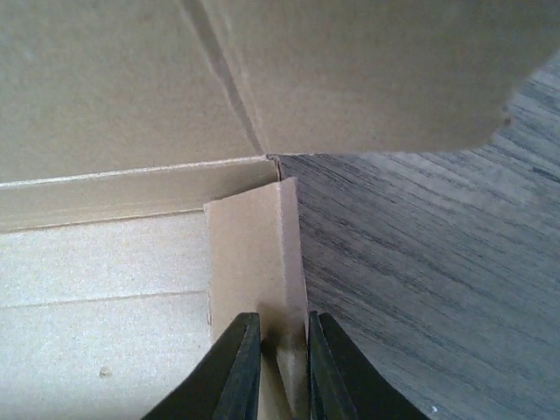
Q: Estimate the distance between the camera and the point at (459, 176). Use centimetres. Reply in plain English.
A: The z-distance from the camera to the point at (459, 176) is 13.6 cm.
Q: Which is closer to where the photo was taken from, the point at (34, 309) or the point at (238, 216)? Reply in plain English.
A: Measured from the camera, the closer of the point at (34, 309) and the point at (238, 216) is the point at (238, 216).
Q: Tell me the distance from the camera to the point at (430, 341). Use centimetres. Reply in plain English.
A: The z-distance from the camera to the point at (430, 341) is 13.2 cm.
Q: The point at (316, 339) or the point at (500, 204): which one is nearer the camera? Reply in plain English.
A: Of the point at (500, 204) and the point at (316, 339), the one nearer the lens is the point at (316, 339).
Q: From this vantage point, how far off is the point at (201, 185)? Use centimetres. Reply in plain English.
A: From the look of it, the point at (201, 185) is 12.2 cm from the camera.
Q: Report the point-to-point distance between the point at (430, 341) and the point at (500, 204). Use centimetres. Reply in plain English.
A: The estimated distance from the point at (500, 204) to the point at (430, 341) is 6.1 cm.
